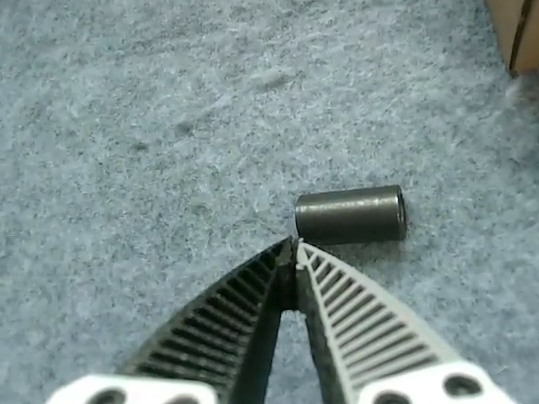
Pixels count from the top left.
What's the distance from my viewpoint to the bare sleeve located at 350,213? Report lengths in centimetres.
14 centimetres
